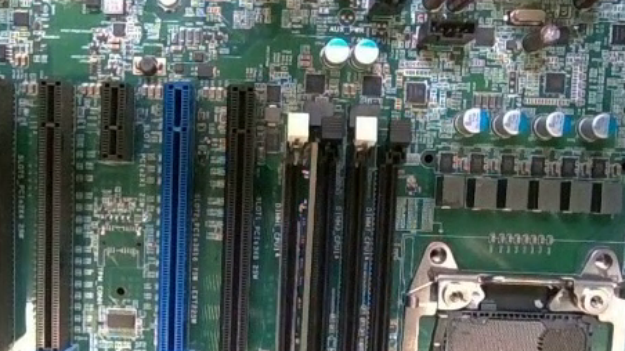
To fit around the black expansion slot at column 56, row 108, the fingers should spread 1 centimeter.
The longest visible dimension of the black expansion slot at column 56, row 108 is 9 centimeters.
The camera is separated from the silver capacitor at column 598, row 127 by 17 centimeters.
